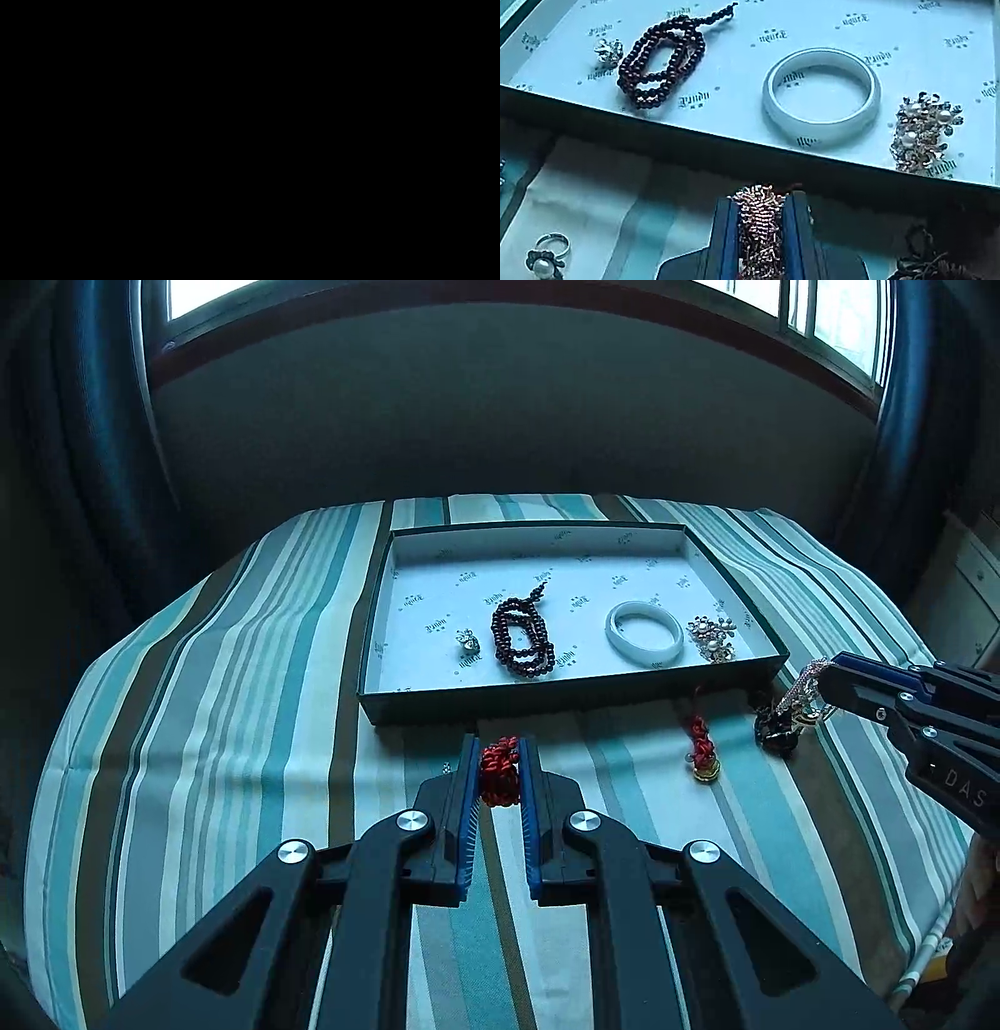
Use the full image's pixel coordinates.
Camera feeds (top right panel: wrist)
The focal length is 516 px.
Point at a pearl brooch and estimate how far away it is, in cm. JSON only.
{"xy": [925, 131], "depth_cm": 26.4}
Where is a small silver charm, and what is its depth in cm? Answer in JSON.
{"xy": [608, 51], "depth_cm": 33.5}
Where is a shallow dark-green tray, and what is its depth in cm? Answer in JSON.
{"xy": [746, 149], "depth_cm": 24.2}
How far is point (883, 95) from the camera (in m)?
0.301
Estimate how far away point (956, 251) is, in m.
0.227
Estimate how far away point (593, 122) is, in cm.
27.1
